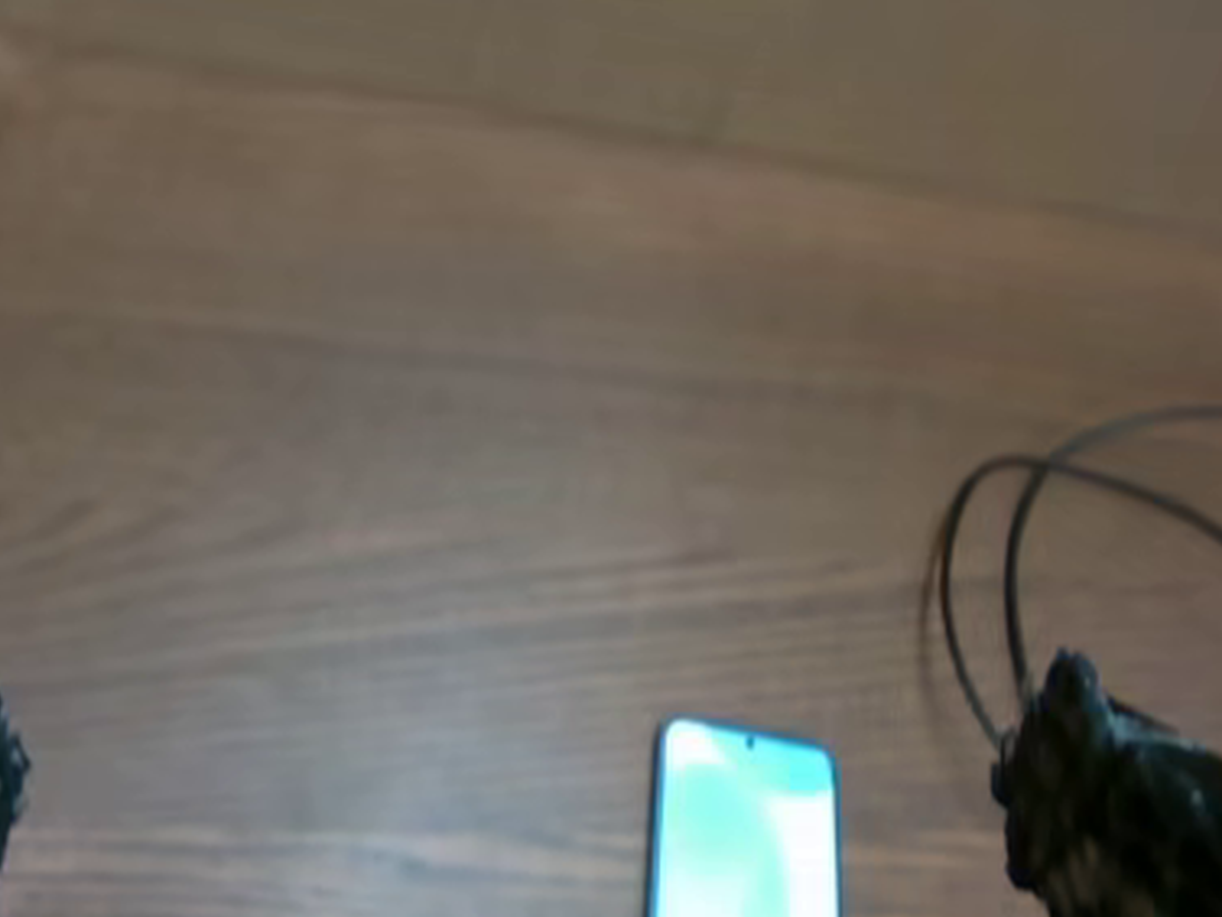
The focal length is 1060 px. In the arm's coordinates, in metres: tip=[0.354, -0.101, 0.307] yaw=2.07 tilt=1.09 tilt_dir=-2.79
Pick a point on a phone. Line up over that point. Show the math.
Phone: at (742, 892)
Going straight down, the gripper lands: below the image
Gap right in the image ≈ 0.171 m
Gap up in the image ≈ 0.038 m
Image right, in the arm's axes = (cos(yaw), sin(yaw)) = (cos(2.07), sin(2.07)) = (-0.479, 0.878)
Image up, in the arm's axes = (-sin(yaw), cos(yaw)) = (-0.878, -0.479)
Move = gap right × image right + gap up × image up = 0.171 × (-0.479, 0.878) + 0.038 × (-0.878, -0.479) = (-0.115, 0.132) m
Target = tip + move = (0.354, -0.101) + (-0.115, 0.132) = (0.239, 0.031) m
Distance to move = √((-0.115)² + 0.132²) = 0.175 m
Already lined up (within 0.02 m)? 0.175 ≥ 0.02, so no
